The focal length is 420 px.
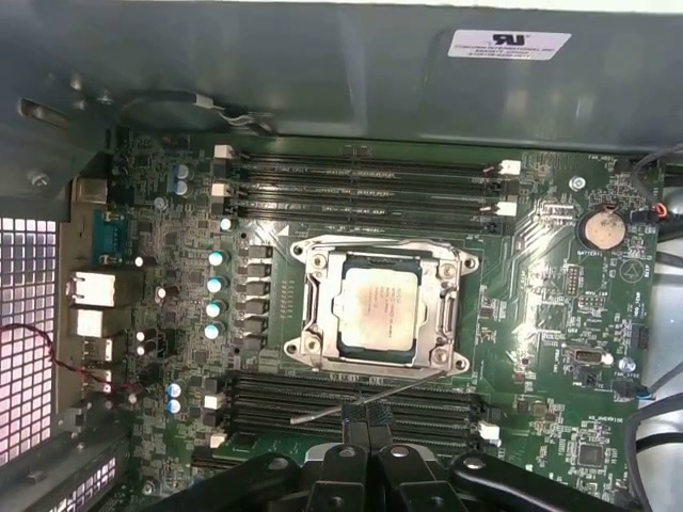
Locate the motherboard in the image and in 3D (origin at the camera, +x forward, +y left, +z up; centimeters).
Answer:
(555, 321), at (23.0, -11.8, -3.3)

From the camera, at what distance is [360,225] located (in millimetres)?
236

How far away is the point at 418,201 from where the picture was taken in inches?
9.07

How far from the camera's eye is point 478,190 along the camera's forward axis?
225 millimetres

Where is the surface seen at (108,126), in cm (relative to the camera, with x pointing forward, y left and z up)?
(20.4, 11.2, 6.6)

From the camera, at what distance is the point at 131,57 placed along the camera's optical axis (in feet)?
0.50

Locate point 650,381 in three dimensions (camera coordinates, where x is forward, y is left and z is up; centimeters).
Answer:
(23.9, -17.7, -6.8)

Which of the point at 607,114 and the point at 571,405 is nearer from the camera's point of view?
the point at 607,114

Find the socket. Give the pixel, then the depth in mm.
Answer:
[376, 305], 230 mm

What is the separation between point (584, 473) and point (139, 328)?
267mm

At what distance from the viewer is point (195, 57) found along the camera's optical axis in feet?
0.49

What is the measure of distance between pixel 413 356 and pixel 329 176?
11.0 centimetres

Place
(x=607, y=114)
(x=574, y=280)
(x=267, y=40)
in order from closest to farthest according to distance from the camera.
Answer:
(x=267, y=40) → (x=607, y=114) → (x=574, y=280)

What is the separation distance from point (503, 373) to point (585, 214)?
9.7 cm

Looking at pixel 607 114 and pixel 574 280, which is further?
pixel 574 280

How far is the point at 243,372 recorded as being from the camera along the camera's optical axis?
24.4cm

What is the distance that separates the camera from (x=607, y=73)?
5.24 inches

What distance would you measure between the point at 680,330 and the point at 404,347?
15.8 cm

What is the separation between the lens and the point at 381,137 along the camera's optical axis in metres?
0.23
